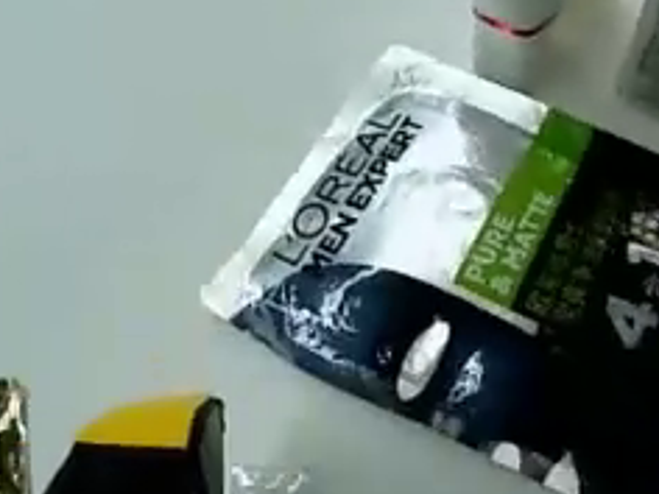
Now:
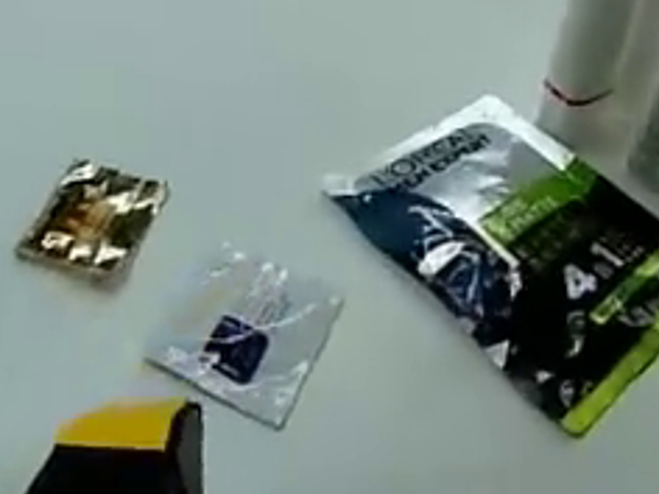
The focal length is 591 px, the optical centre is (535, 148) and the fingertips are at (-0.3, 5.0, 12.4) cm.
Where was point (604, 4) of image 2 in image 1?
out of view
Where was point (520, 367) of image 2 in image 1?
[595, 483]
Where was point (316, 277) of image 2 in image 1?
[266, 456]
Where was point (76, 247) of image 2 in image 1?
out of view
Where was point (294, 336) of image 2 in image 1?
out of view
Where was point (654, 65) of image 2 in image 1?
out of view
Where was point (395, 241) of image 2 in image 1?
[348, 354]
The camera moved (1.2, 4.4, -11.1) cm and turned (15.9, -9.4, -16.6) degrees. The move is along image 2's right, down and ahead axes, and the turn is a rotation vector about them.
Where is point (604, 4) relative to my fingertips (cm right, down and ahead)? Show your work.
In image 1: out of view, so can't triangulate
Depth by eye ≈ 26.9 cm
Right of the camera ≈ 3.2 cm
Down from the camera ≈ -6.7 cm
From the fingertips = (right, down, depth) - fingertips = (3.2, -6.7, 26.9) - (-0.3, 5.0, 12.4) = (3.5, -11.7, 14.5) cm
Between the fingers? no
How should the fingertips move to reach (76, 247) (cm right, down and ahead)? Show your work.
In image 1: out of view, so can't triangulate
Depth by eye ≈ 20.2 cm
Right of the camera ≈ -20.4 cm
Down from the camera ≈ 4.4 cm
From the fingertips = (right, down, depth) - fingertips = (-20.4, 4.4, 20.2) - (-0.3, 5.0, 12.4) = (-20.1, -0.6, 7.8) cm
Between the fingers? no
